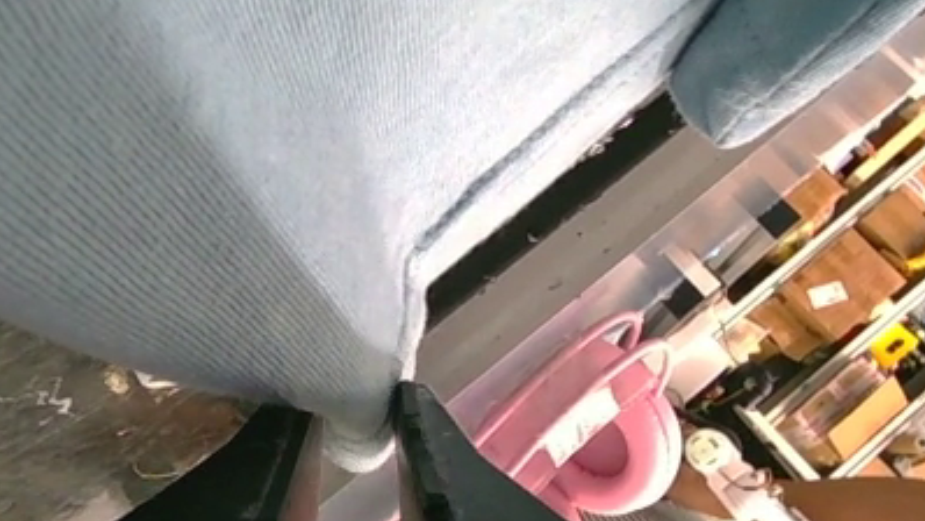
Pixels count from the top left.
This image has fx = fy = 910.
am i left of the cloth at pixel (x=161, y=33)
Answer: No
